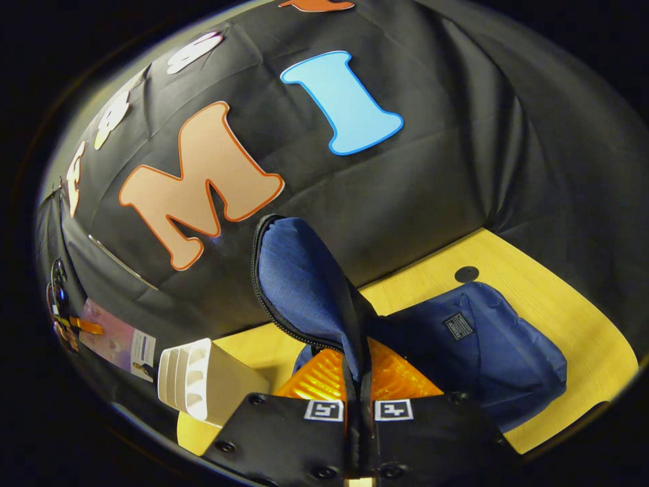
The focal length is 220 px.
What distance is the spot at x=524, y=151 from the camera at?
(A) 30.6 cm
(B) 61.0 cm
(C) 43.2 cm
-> (A) 30.6 cm
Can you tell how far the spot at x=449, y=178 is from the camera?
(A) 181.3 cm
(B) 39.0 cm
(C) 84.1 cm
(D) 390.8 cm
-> (B) 39.0 cm
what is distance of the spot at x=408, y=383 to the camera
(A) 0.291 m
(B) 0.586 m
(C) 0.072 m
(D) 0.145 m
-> (C) 0.072 m
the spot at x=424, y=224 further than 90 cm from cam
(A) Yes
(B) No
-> (B) No
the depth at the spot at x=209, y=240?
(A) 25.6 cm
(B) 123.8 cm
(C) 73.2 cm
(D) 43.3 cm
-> (D) 43.3 cm
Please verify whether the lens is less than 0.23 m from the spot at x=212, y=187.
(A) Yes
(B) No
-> (B) No
